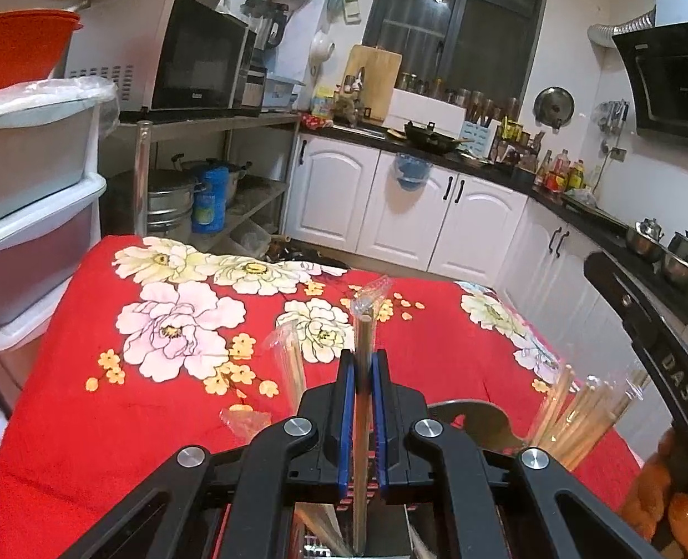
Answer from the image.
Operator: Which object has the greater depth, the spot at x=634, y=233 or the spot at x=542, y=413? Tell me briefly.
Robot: The spot at x=634, y=233.
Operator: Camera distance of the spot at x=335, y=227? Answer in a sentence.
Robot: Its depth is about 1820 mm.
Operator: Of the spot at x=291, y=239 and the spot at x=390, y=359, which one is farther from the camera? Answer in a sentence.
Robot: The spot at x=291, y=239 sits farther back.
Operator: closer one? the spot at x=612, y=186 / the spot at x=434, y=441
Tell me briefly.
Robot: The spot at x=434, y=441.
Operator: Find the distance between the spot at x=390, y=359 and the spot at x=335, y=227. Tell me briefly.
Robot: 1449 mm or so.
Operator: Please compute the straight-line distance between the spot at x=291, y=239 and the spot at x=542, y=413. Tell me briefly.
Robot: Around 1768 mm, point to point.
